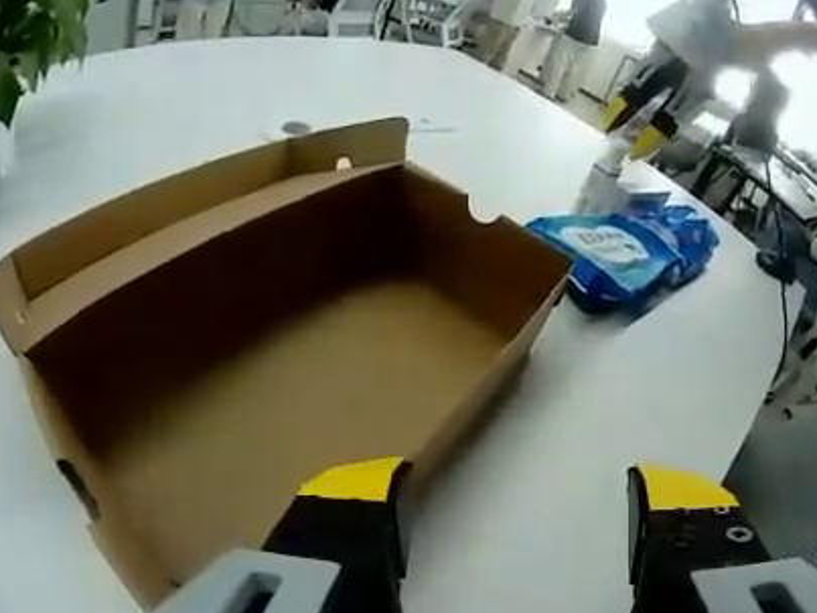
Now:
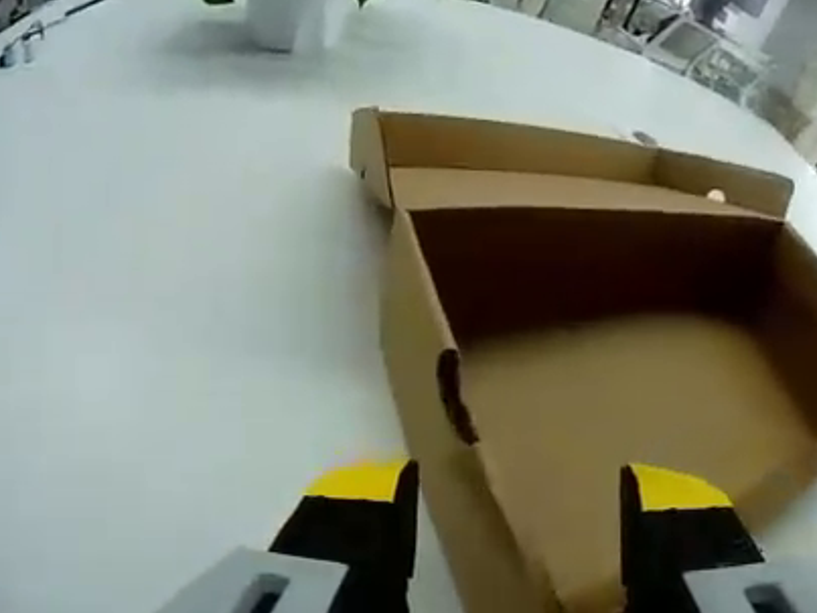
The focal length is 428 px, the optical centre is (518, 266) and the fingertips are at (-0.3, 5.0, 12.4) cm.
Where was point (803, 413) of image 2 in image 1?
[494, 337]
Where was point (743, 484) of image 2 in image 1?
[424, 437]
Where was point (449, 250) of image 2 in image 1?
[84, 354]
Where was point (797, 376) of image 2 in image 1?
[475, 302]
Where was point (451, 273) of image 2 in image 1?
[88, 374]
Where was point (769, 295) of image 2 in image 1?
[420, 237]
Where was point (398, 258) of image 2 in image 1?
[33, 394]
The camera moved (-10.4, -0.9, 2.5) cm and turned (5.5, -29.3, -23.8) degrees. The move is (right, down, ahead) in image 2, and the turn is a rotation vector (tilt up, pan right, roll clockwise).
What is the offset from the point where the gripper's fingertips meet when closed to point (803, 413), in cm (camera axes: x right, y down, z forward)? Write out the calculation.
In image 1: (494, 337)
Lens distortion: too large to triangulate
Estimated depth ≈ 26.2 cm
Right of the camera ≈ 22.0 cm
Down from the camera ≈ 11.2 cm
Offset = (right, down, depth) - fingertips = (22.0, 11.2, 26.2) - (-0.3, 5.0, 12.4) = (22.3, 6.2, 13.8) cm
Would the fingertips close on that exact spot? no
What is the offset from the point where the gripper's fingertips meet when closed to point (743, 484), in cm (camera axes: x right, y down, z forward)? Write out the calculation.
In image 1: (424, 437)
Lens distortion: too large to triangulate
Estimated depth ≈ 20.6 cm
Right of the camera ≈ 13.4 cm
Down from the camera ≈ 12.9 cm
Offset = (right, down, depth) - fingertips = (13.4, 12.9, 20.6) - (-0.3, 5.0, 12.4) = (13.7, 7.9, 8.2) cm
Would the fingertips close on that exact spot? no
